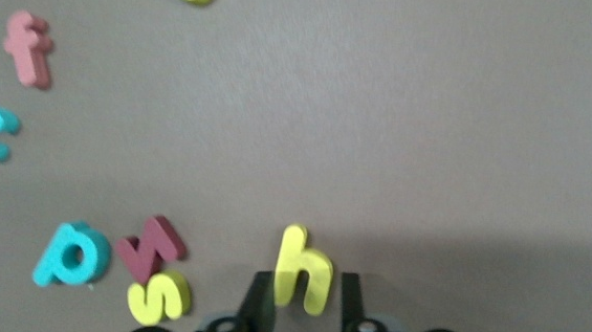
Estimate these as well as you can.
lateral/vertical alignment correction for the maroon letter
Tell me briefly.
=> About 6.9cm to the left and 1.7cm up.
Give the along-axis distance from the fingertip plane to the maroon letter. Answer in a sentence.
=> It's 1.4cm.
